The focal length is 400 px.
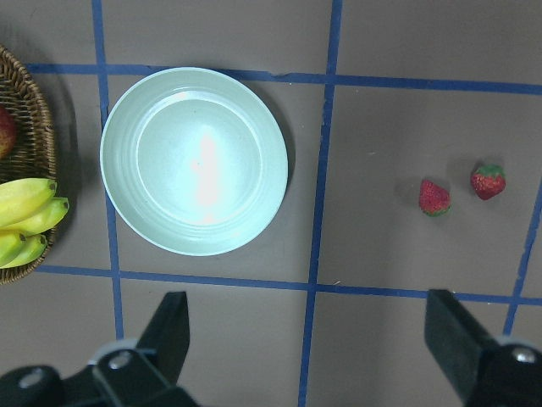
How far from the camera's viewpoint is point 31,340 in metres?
0.514

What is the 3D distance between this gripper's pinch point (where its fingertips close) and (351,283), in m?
0.324

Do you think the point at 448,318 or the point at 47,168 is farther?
the point at 47,168

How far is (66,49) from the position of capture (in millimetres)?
408

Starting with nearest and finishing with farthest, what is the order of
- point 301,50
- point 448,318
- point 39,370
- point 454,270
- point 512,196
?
point 39,370
point 448,318
point 301,50
point 512,196
point 454,270

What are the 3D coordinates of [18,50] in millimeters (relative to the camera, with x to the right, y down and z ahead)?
(-270, -158, 410)

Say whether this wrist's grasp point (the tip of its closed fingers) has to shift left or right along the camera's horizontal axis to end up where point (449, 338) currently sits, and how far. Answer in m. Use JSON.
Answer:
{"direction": "right", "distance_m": 0.042}

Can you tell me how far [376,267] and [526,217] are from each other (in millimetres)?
172

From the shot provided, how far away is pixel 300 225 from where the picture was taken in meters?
0.451

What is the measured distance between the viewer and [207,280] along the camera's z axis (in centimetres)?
47.5

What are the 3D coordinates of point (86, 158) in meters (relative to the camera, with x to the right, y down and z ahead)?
(-0.212, -0.049, 0.439)

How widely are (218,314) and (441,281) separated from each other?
10.60 inches

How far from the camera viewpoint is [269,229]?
45.4cm

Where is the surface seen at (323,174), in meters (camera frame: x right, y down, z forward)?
(0.050, -0.030, 0.433)

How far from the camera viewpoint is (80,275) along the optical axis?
0.482 meters

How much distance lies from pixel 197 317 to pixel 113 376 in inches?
16.42

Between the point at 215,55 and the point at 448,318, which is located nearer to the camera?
the point at 448,318

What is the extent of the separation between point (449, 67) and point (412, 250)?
7.85 inches

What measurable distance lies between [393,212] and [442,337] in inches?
12.71

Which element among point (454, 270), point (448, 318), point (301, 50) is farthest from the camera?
point (454, 270)

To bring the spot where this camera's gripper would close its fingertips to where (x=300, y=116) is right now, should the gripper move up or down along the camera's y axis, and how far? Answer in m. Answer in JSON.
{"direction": "up", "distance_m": 0.128}

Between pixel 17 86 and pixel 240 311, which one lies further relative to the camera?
pixel 240 311

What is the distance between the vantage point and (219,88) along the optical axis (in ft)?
1.300

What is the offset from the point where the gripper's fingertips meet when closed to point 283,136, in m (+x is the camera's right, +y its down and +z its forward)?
(-0.006, -0.109, 0.263)

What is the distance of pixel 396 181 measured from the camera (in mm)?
431

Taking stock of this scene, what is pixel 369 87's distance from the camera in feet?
1.329

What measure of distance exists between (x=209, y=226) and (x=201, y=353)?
7.01 inches
